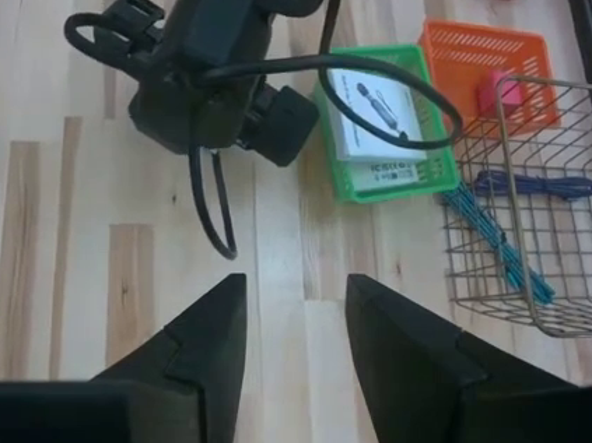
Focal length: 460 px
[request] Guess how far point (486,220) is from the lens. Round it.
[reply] 49 cm
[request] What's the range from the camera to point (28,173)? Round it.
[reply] 38 cm
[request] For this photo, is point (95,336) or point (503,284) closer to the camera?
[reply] Point (95,336)
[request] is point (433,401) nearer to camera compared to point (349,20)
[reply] Yes
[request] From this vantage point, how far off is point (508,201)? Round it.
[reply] 53 cm
